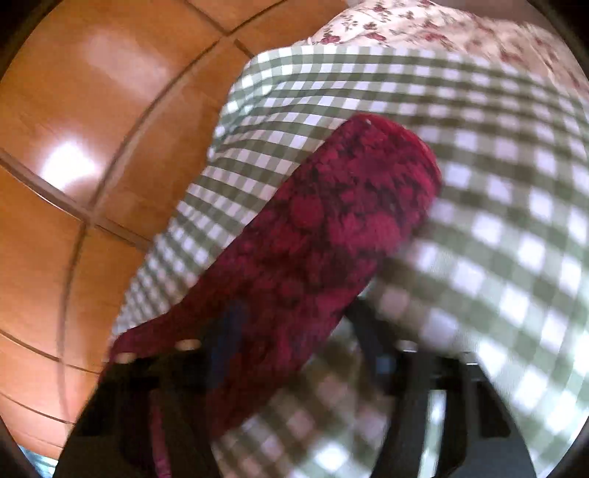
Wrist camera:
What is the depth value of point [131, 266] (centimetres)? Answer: approximately 36.8 centimetres
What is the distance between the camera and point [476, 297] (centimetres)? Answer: approximately 8.9 centimetres
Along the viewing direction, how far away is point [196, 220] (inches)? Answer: approximately 10.7 inches
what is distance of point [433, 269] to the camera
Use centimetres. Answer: approximately 11.0 centimetres
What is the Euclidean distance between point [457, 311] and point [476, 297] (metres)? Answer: approximately 0.013 metres
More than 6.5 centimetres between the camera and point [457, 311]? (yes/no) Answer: yes
